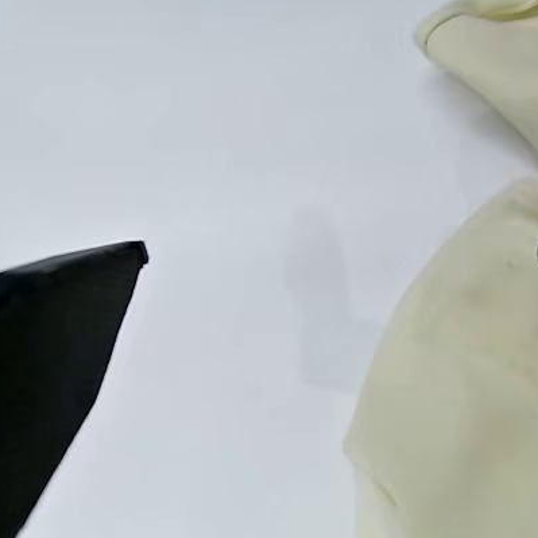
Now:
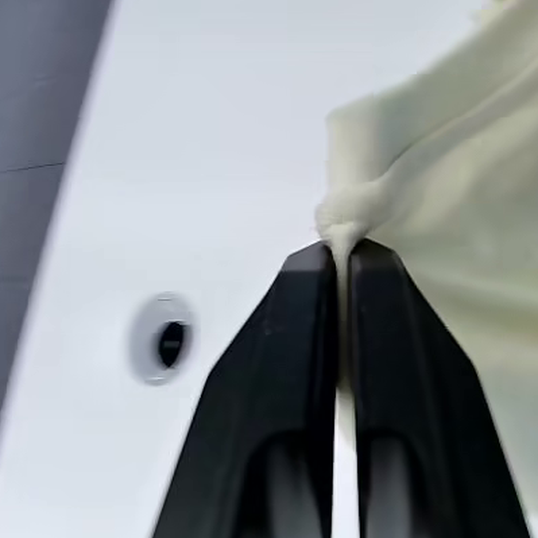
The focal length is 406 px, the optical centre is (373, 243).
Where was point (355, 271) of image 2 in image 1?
on the gripper
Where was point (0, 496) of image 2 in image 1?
out of view
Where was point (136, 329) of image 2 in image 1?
out of view
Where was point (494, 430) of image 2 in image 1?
on the gripper
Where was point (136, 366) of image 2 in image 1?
out of view
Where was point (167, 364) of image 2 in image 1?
out of view
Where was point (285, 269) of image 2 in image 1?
on the gripper
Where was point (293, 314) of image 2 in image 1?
on the gripper
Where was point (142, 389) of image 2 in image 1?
out of view
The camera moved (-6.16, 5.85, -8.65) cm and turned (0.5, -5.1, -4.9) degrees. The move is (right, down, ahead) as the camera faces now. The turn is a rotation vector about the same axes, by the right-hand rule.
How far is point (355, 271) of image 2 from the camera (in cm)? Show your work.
Same point in image 1: it moves with the camera, so can't triangulate
Estimated depth: about 7.6 cm
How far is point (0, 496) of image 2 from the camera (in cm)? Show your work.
Same point in image 1: out of view, so can't triangulate
Estimated depth: about 31.7 cm
